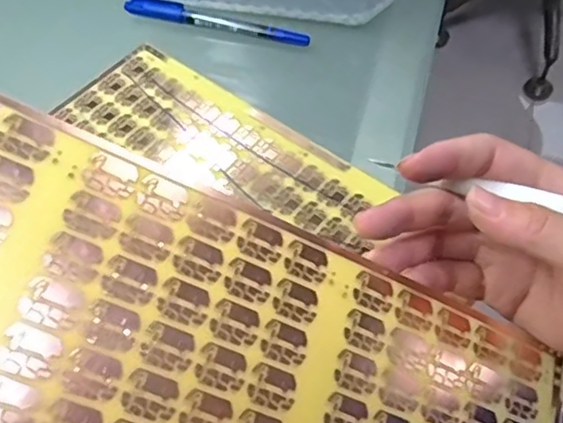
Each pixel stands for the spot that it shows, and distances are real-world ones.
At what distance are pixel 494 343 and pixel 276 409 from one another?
4.36 inches

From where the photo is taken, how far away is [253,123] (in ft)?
1.291

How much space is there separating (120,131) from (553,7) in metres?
1.191

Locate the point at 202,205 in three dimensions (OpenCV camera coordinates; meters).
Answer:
(-0.031, -0.002, 0.238)

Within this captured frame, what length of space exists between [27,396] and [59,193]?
0.069 metres

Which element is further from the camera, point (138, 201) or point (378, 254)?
point (378, 254)

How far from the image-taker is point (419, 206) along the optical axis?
263 millimetres

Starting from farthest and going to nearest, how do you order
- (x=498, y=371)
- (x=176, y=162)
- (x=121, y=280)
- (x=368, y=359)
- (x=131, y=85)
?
1. (x=131, y=85)
2. (x=176, y=162)
3. (x=498, y=371)
4. (x=368, y=359)
5. (x=121, y=280)

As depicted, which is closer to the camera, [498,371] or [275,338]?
[275,338]

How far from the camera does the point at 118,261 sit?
8.63 inches

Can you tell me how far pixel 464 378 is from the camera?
26.7cm

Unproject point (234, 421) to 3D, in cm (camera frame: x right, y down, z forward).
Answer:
(-1.7, 7.4, 21.9)

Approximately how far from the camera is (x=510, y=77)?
1.472 meters

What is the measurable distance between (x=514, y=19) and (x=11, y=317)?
1389 millimetres

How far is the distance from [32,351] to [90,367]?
19mm

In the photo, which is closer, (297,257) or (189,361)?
(189,361)

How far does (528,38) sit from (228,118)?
119.0 centimetres

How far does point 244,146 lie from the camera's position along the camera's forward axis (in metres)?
0.379

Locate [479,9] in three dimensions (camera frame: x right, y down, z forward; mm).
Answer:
(437, -446, 1391)

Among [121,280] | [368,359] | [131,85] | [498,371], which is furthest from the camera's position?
[131,85]

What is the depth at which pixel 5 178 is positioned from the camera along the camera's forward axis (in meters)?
0.213

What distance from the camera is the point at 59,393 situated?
0.650 feet

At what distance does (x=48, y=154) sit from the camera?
0.222m
